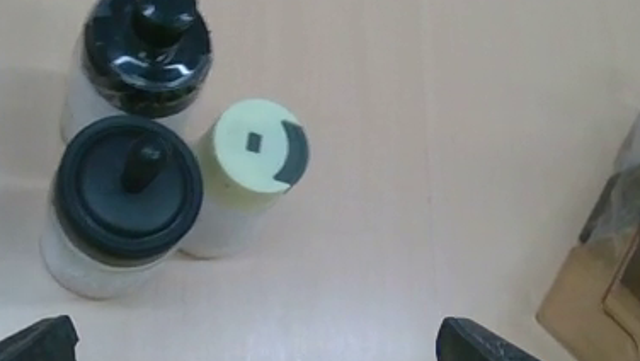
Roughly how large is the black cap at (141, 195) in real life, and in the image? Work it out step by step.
Actual span ≈ 5.9 cm
Opposite edges: (58, 167), (197, 214)
Span in the image = √((197 − 58)² + (214 − 167)²) = 147 px
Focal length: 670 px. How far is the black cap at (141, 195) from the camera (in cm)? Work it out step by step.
Distance = focal length × actual span ÷ span in the image = 670 × 5.9 ÷ 147 = 26.9 cm
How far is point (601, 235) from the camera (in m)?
0.48
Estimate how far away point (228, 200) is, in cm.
31.0
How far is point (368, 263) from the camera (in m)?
0.43
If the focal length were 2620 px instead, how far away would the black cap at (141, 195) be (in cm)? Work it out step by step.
Distance = focal length × actual span ÷ span in the image = 2620 × 5.9 ÷ 147 = 105.2 cm
